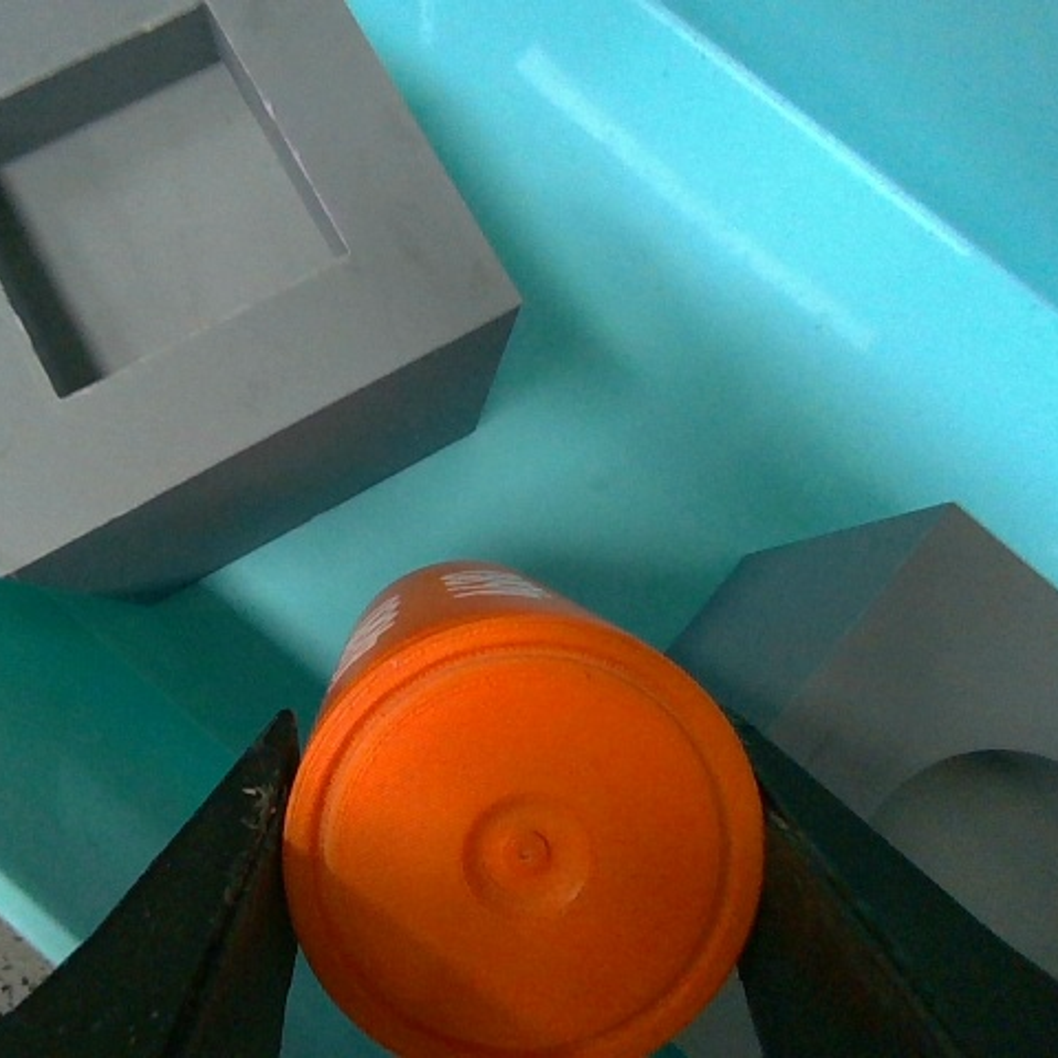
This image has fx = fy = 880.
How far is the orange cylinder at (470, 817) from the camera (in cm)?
8.1
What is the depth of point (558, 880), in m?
0.079
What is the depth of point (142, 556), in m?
0.158
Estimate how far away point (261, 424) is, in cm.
13.2
